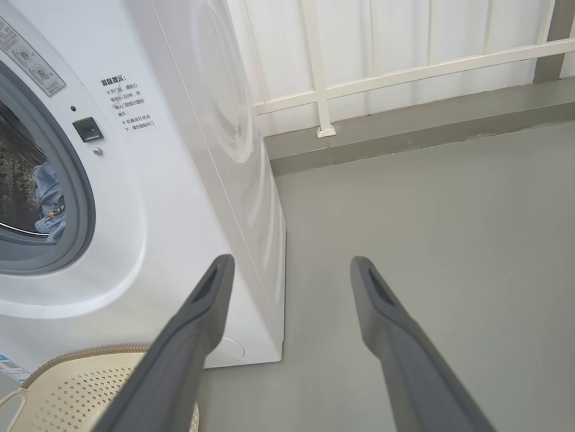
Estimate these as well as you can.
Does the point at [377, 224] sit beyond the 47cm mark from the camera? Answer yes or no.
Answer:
yes
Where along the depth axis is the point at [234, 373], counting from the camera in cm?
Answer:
50.2cm
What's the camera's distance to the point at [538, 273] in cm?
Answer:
50.8cm
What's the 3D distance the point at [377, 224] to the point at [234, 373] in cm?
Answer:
47.1cm
